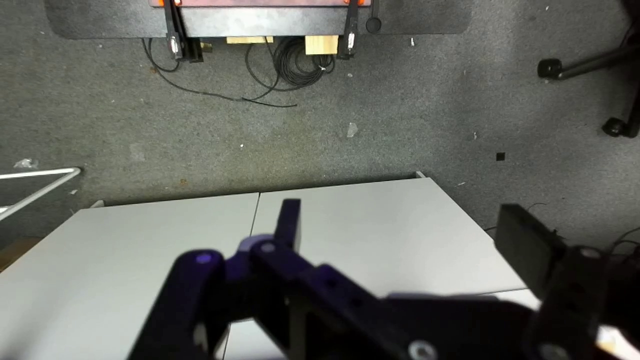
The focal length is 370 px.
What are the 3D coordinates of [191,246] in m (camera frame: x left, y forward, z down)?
(0.353, 0.989, 0.177)

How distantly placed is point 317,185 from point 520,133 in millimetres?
858

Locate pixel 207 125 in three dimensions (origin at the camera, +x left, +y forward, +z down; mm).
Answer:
(429, 1364, -206)

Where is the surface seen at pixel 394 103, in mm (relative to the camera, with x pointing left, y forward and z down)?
(-276, 1402, -296)

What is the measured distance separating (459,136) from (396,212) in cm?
57.4

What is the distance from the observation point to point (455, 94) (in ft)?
4.641

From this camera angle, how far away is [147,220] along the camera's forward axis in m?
1.188

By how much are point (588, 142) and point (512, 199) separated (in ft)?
1.282

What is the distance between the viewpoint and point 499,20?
1333mm

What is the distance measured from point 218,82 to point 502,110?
1.100m

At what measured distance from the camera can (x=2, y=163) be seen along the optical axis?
1345mm

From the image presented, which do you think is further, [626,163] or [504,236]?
[626,163]

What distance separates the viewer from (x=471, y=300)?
0.316 ft

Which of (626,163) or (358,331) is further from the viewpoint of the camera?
(626,163)

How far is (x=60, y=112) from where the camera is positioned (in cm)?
129.9

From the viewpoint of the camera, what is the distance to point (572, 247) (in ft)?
0.392

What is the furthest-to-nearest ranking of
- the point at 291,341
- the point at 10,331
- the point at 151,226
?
the point at 151,226 > the point at 10,331 > the point at 291,341

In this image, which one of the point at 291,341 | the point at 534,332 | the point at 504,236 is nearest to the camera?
the point at 534,332

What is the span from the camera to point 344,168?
147.3 cm

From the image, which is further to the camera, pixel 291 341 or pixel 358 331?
pixel 291 341

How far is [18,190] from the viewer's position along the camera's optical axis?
53.96 inches

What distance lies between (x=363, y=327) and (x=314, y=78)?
130.9 centimetres

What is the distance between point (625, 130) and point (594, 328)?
1875mm
